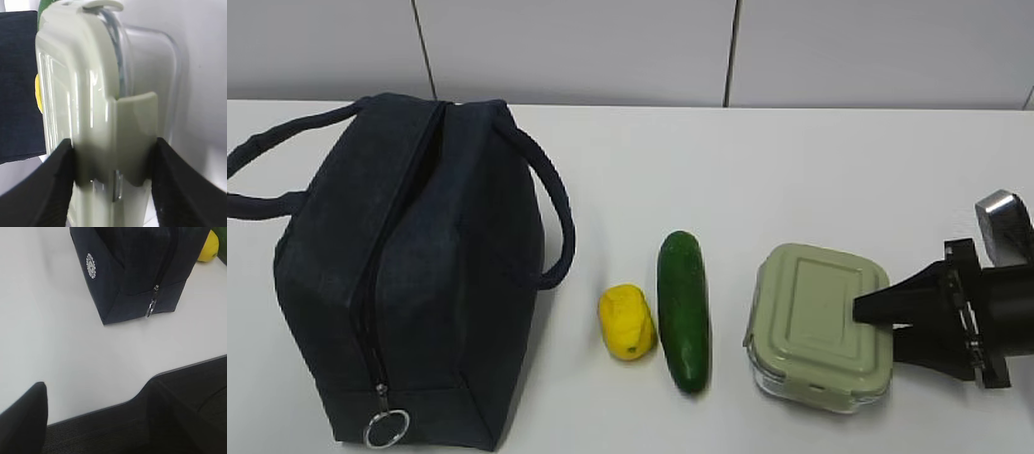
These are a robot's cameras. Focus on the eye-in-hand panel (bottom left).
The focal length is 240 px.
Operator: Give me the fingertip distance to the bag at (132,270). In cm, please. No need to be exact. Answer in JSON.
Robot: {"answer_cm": 17}
